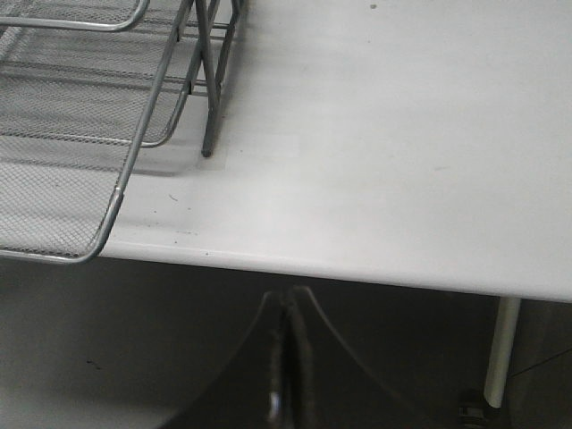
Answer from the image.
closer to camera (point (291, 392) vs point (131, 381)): Point (291, 392).
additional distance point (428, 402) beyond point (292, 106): 44.6 centimeters.
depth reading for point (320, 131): 47.6 centimeters.
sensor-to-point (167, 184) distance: 44.0 centimeters.
